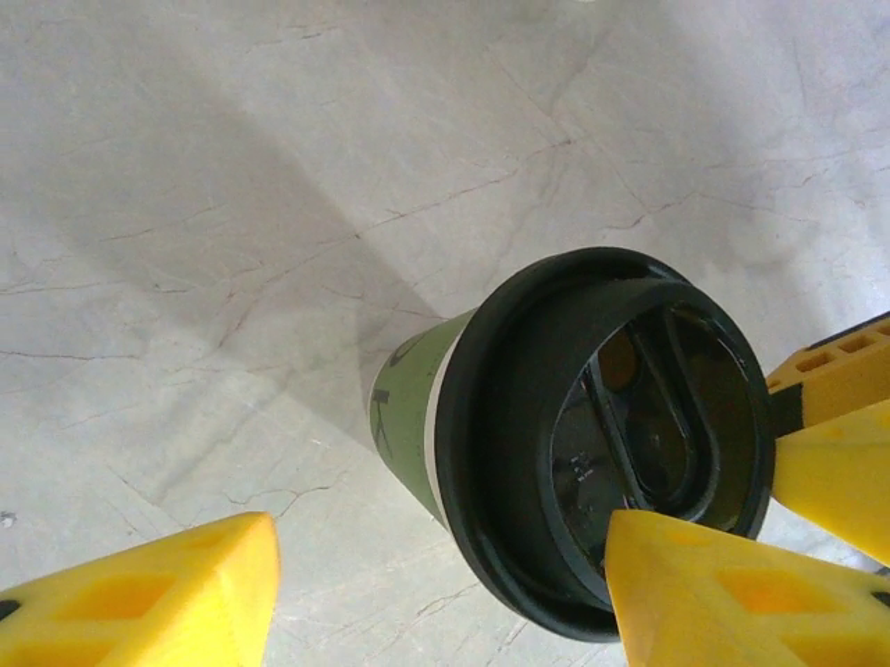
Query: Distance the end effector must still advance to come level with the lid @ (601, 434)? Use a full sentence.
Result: Projected onto the approach axis, the distance from the fingertips to the lid @ (601, 434) comes to 2.6 centimetres.
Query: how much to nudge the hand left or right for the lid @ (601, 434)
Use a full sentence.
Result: The lateral shift required before the jaws line up with the lid @ (601, 434) is 3.4 centimetres to the right.
